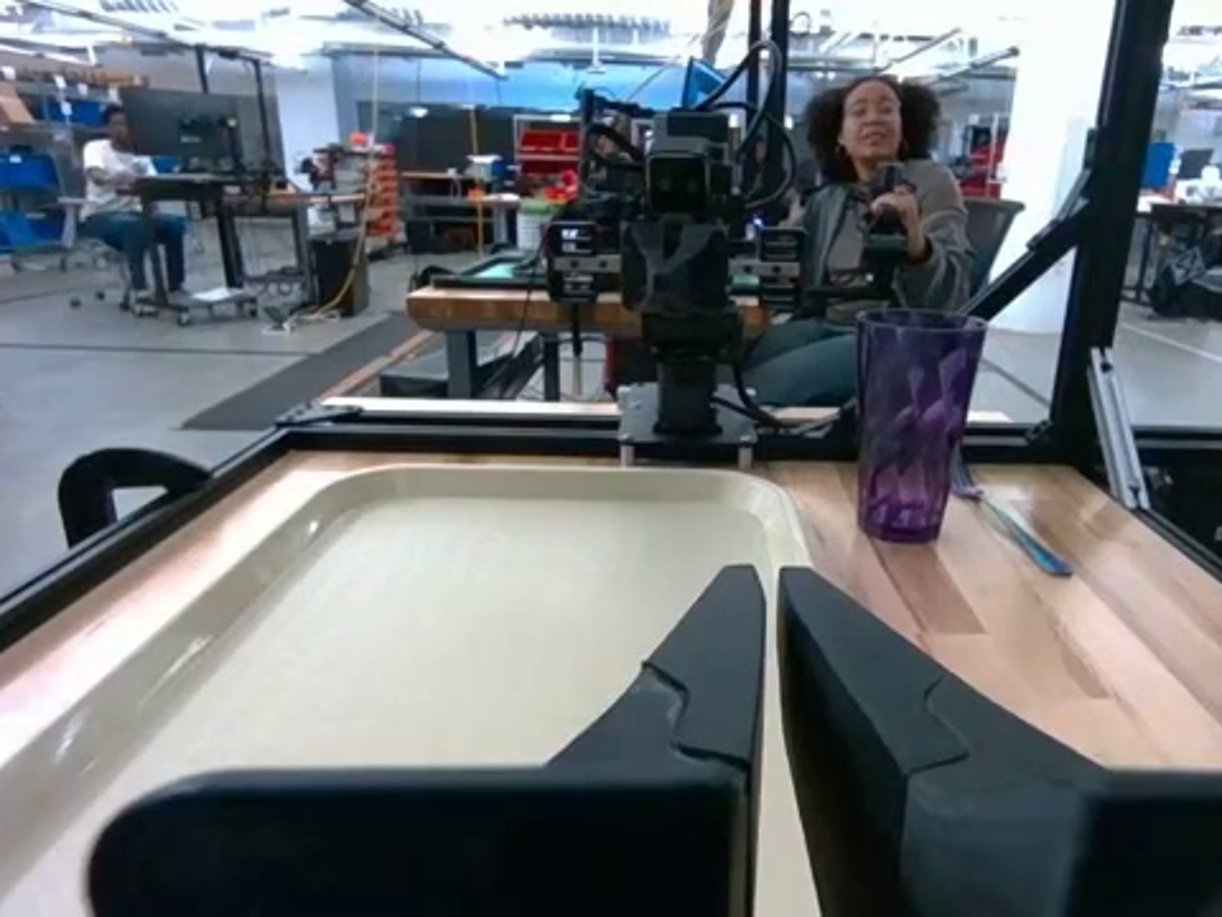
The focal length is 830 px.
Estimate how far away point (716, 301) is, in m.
0.66
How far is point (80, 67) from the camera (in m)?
4.96
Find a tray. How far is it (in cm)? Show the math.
Location: (439, 620)
Edge pixels: (8, 762), (791, 504)
Size in the image = √((791 − 8)² + (762 − 504)²) = 824 px
Real size ≈ 44.7 cm
Depth = focal length × real size ÷ size in the image = 830 × 44.7 ÷ 824 = 45.0 cm
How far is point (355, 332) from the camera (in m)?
4.68
